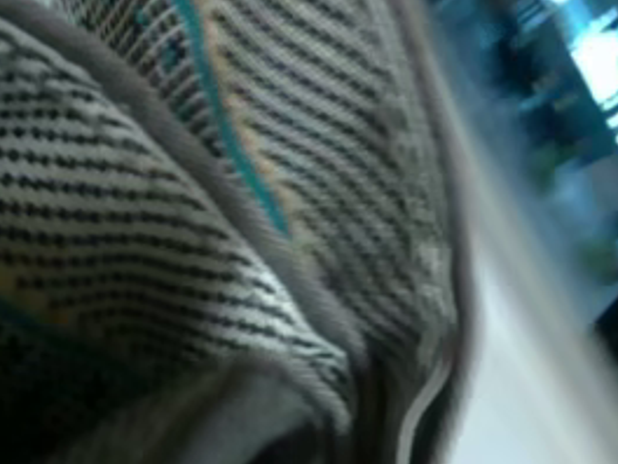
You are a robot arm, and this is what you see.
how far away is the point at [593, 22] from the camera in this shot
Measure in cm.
36.1cm
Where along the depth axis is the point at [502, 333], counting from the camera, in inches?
12.1in
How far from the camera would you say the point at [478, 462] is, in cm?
31.3cm
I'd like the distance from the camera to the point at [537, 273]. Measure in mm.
320mm
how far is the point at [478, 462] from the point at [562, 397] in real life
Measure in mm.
44mm
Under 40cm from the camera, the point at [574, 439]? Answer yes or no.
Yes
